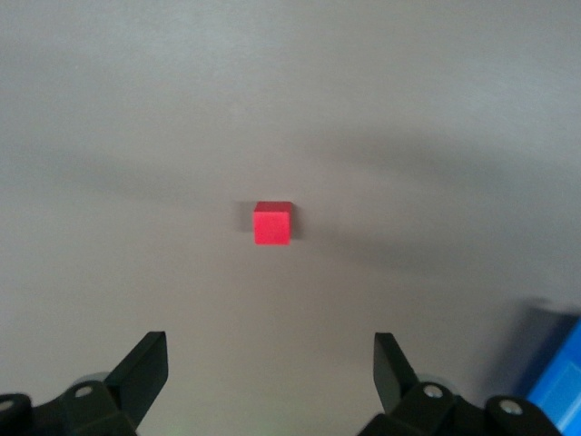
Once the photo is flipped top to bottom, which side of the frame holds the blue bin at (x=558, y=381), right or left?
Answer: Right
If the camera swivels sideways, in which direction, left or right, does the blue bin at (x=558, y=381) get centred before it is lost?
Answer: Right
